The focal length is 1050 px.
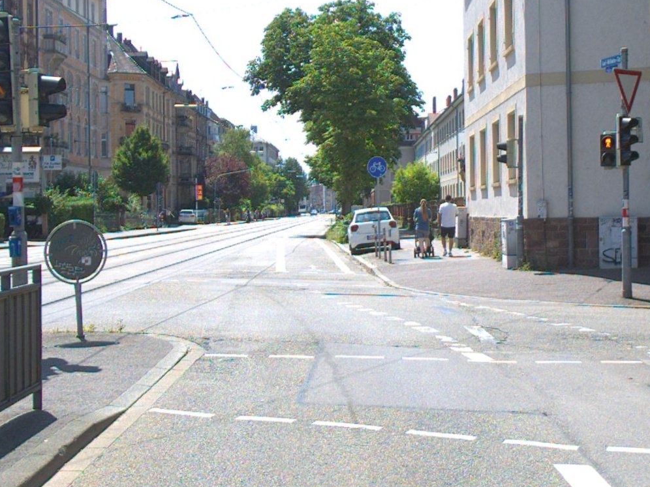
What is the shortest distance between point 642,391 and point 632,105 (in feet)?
32.5

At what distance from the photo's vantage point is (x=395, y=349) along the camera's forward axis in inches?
460

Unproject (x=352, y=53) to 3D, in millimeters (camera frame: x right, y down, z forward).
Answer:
(1348, -8883, 51370)

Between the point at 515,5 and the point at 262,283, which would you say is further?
the point at 515,5

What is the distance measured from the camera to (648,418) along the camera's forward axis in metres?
8.00

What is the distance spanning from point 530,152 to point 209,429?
16.8 m

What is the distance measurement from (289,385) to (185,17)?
16392 mm

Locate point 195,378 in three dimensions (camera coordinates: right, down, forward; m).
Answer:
(-1.18, 1.17, 9.69)

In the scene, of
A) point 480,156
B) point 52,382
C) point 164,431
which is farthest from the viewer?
point 480,156

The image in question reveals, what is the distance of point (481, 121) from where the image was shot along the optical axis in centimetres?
3092

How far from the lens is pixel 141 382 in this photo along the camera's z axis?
30.3 feet

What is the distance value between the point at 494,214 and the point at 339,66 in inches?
957

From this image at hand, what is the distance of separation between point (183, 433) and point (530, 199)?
16877 millimetres

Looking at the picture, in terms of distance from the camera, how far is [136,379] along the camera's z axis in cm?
959

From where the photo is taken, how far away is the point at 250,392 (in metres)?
8.93

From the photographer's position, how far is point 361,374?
10011 millimetres

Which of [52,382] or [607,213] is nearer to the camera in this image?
[52,382]

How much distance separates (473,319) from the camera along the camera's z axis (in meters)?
14.7

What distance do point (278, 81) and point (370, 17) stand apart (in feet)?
22.6

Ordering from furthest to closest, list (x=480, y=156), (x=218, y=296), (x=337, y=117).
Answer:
(x=337, y=117)
(x=480, y=156)
(x=218, y=296)

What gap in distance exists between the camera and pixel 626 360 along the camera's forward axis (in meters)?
11.0

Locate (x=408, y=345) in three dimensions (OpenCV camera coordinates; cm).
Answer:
(97, 112, 1223)

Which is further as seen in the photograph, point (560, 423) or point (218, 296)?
point (218, 296)
